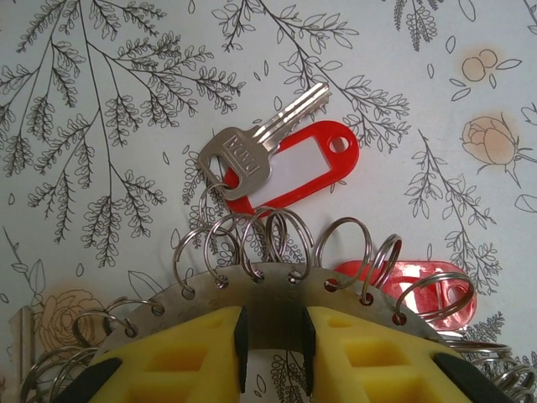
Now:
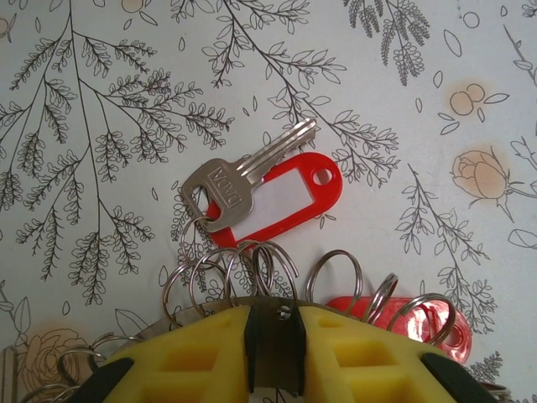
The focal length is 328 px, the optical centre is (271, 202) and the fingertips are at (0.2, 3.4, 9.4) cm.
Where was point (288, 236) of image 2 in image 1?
[303, 202]
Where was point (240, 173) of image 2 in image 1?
[256, 140]
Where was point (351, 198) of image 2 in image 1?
[362, 163]
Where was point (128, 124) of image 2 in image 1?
[138, 88]
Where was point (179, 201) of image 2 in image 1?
[190, 166]
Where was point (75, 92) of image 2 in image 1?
[84, 55]
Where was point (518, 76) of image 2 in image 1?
[532, 42]
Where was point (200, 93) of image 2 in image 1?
[210, 57]
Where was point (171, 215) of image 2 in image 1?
[183, 179]
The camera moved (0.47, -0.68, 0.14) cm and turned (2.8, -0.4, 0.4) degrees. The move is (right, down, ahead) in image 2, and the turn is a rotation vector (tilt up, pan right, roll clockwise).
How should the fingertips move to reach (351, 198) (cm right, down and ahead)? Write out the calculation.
Match in image 1: (362, 163)
Lens distortion: small
Without the rotation = (362, 163) rotated by (-2.8, 0.4, -0.4) degrees = (364, 178)
Shift in y = 178 − 198 = -20 px
Pixels from centre = 178 − 202 = -24 px
Depth = (focal length × move down − pixels from centre × move ahead) ÷ shift = (328 × (-0.68) − (-24) × 0.14) ÷ (-20) = (-223.04 − (-3.36)) ÷ (-20) = -219.68 ÷ (-20) = 11.0 cm
Right of the camera = (x − centre x) × depth ÷ focal length = (351 − 271) × 11.0 ÷ 328 = 2.7 cm
Down from the camera = (y − centre y) × depth ÷ focal length = (198 − 202) × 11.0 ÷ 328 = -0.1 cm
Offset = (right, down, depth) − fingertips = (2.7, -0.1, 11.0) − (0.2, 3.4, 9.4) = (2.5, -3.5, 1.6) cm
Is that point where the fingertips would close? no
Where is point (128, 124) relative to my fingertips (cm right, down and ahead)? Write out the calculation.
Match in image 1: (138, 88)
Lens distortion: small
Without the rotation = (138, 88) rotated by (-2.8, 0.4, -0.4) degrees = (142, 107)
Shift in y = 107 − 124 = -17 px
Pixels from centre = 107 − 202 = -95 px
Depth = (focal length × move down − pixels from centre × move ahead) ÷ shift = (328 × (-0.68) − (-95) × 0.14) ÷ (-17) = (-223.04 − (-13.3)) ÷ (-17) = -209.74 ÷ (-17) = 12.3 cm
Right of the camera = (x − centre x) × depth ÷ focal length = (128 − 271) × 12.3 ÷ 328 = -5.4 cm
Down from the camera = (y − centre y) × depth ÷ focal length = (124 − 202) × 12.3 ÷ 328 = -2.9 cm
Offset = (right, down, depth) − fingertips = (-5.4, -2.9, 12.3) − (0.2, 3.4, 9.4) = (-5.6, -6.3, 2.9) cm
Is that point where the fingertips would close? no
